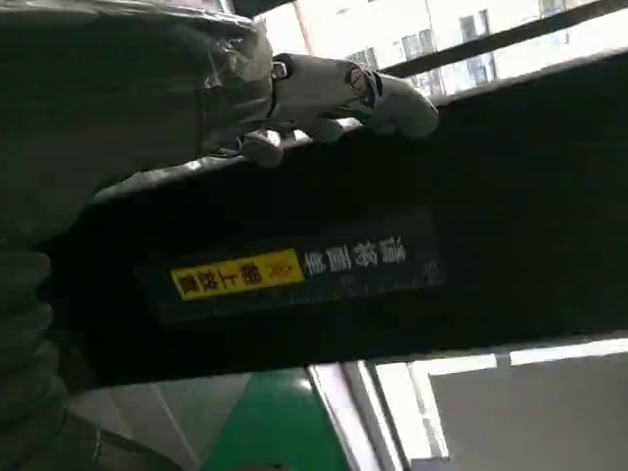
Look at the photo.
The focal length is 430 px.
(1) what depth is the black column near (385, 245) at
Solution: 0.236 metres
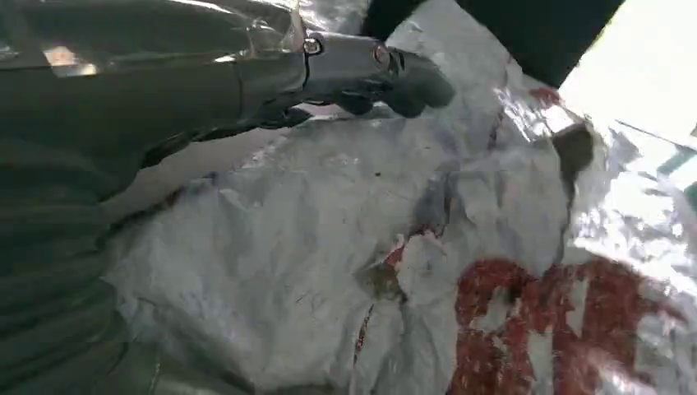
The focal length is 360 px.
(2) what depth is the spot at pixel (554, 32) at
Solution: 0.237 metres
